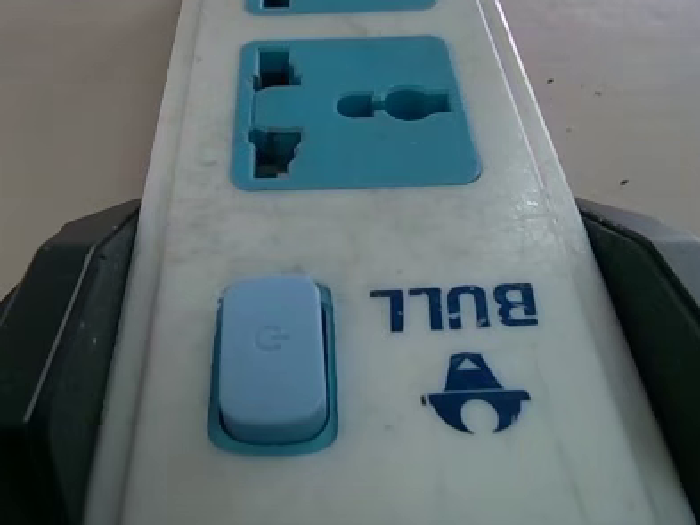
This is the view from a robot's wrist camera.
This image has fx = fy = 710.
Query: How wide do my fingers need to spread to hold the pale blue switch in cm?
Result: 1.1 cm or so.
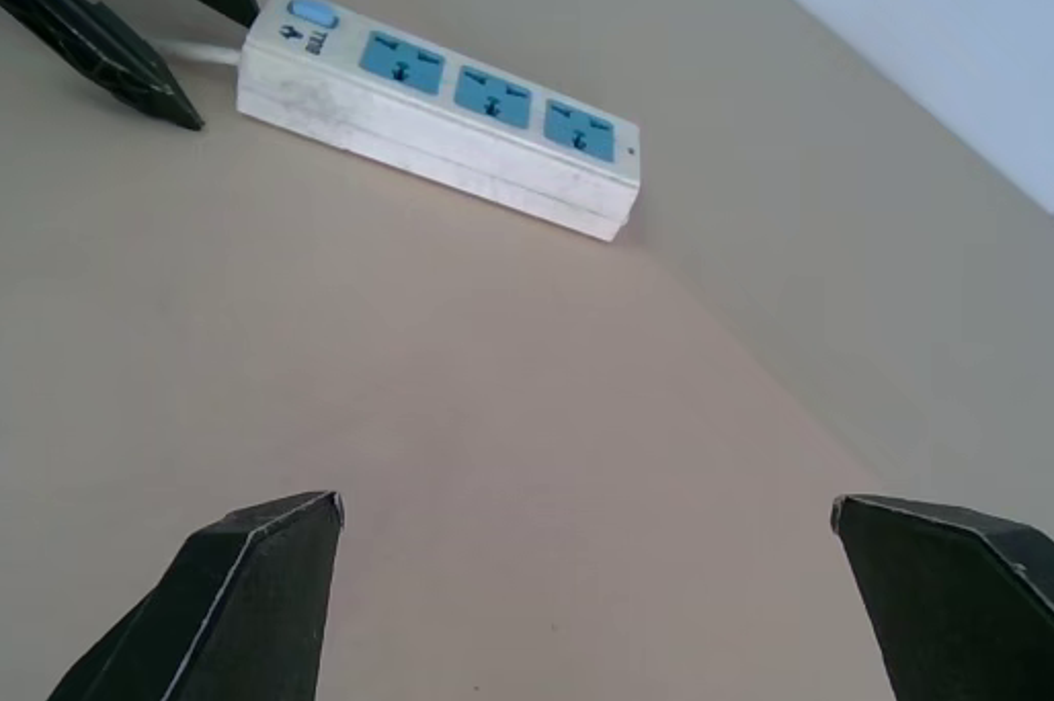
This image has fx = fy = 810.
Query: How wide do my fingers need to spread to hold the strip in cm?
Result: 5.8 cm or so.
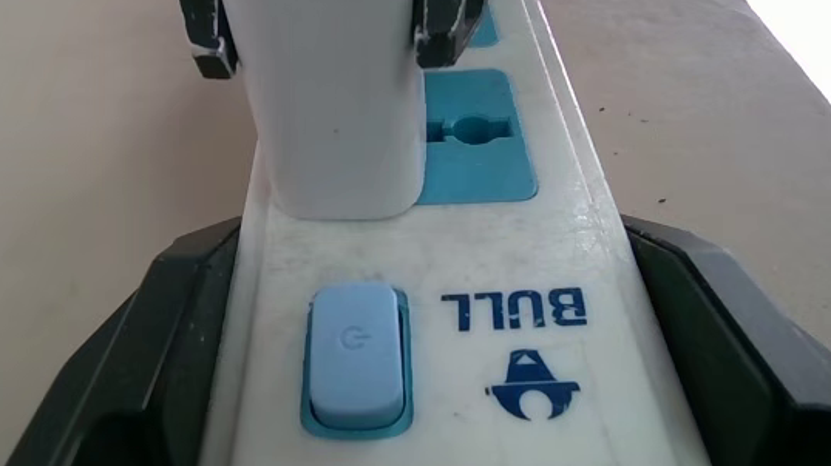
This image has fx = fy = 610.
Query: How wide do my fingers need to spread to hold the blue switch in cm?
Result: 1.1 cm or so.
